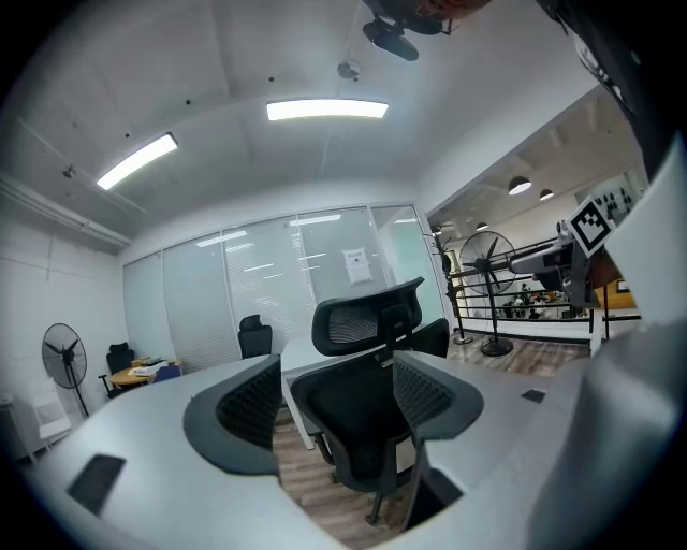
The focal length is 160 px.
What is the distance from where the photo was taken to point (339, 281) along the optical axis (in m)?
2.139

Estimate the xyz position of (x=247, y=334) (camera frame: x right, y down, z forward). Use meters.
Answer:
(-1.078, 0.672, 1.614)

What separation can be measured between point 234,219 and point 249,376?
2477 mm

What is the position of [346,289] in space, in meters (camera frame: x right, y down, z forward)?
(0.044, 0.191, 2.146)

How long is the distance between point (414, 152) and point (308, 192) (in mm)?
2117

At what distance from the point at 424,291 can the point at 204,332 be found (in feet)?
10.796

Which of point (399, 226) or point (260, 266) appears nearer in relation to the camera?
point (260, 266)

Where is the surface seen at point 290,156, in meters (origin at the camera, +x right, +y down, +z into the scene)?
(-0.850, -1.929, 2.203)

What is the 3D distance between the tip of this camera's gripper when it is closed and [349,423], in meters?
0.430

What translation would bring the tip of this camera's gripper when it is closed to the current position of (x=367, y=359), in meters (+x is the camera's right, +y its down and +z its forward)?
(0.050, 0.146, 0.244)

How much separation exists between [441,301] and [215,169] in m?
4.304

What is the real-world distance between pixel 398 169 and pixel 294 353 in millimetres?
3352

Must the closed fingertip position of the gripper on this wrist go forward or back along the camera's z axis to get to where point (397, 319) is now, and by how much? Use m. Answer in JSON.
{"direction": "forward", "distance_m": 0.239}

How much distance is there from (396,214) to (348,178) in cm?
99.4

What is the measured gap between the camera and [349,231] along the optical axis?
2276mm

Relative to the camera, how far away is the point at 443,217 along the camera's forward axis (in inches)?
104.96

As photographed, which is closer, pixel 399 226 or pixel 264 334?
pixel 264 334

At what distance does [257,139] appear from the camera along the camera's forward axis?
5.737ft

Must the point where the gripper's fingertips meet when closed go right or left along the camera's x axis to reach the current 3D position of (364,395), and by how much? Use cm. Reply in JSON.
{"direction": "right", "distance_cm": 4.7}

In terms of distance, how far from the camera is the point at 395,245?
2.485 meters

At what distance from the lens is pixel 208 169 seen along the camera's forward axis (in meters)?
1.845

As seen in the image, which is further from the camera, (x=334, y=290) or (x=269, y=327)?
(x=334, y=290)

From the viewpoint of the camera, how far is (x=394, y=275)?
7.895ft

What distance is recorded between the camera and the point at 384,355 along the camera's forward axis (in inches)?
13.91

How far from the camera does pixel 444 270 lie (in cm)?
212.1
